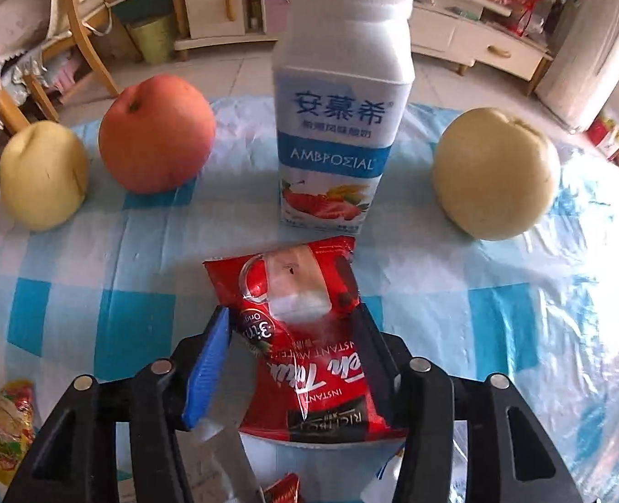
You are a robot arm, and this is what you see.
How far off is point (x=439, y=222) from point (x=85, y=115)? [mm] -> 1415 mm
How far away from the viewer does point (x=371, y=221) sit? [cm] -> 16.5 cm
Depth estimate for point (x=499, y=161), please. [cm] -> 11.0 cm
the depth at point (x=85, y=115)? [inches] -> 33.5 in
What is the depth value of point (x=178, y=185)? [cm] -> 16.1 cm
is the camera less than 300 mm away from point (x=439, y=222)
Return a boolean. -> True
